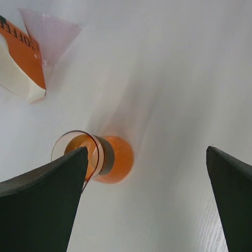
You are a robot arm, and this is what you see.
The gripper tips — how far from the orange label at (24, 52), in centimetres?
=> 42.7cm.
